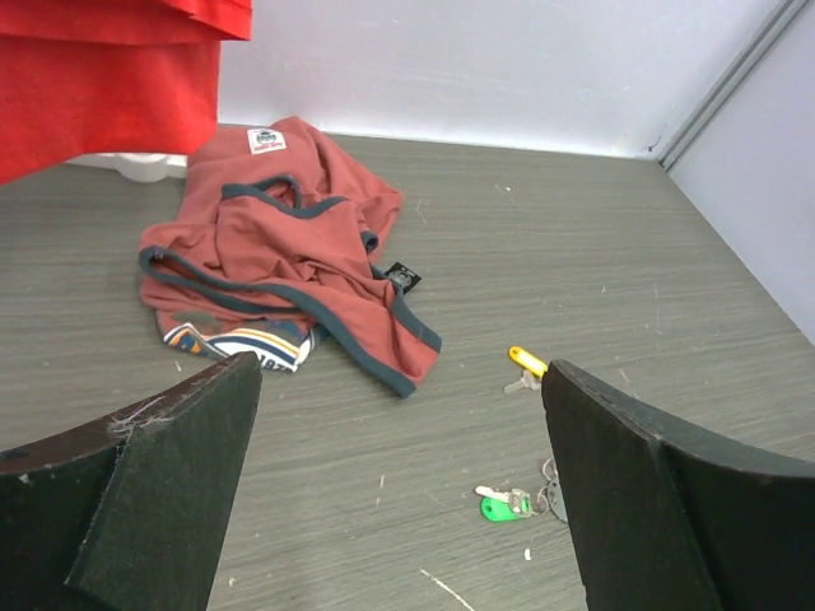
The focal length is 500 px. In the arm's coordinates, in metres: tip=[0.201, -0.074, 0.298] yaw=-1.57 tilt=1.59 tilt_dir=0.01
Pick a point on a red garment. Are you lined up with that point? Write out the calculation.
Red garment: pixel (103, 75)
Spot straight below the gripper: (298, 577)
Offset right in the picture ≈ -0.193 m
Offset up in the picture ≈ 0.254 m
Picture right, in the arm's axes = (cos(yaw), sin(yaw)) = (cos(-1.57), sin(-1.57)) = (0.001, -1.000)
Picture up, in the arm's axes = (-sin(yaw), cos(yaw)) = (1.000, 0.001)
Move = offset right · picture right + offset up · picture up = -0.193 · (0.001, -1.000) + 0.254 · (1.000, 0.001) = (0.254, 0.193) m
Goal = tip + move = (0.201, -0.074) + (0.254, 0.193) = (0.455, 0.119) m
Distance to move = √(0.254² + 0.193²) = 0.319 m
Lined up (within 0.02 m)? 0.319 ≥ 0.02, so no
